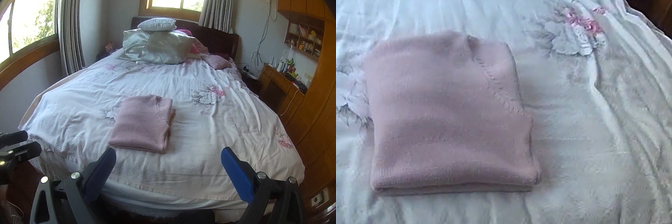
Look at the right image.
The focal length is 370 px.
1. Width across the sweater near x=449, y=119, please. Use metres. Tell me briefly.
roughly 0.21 m
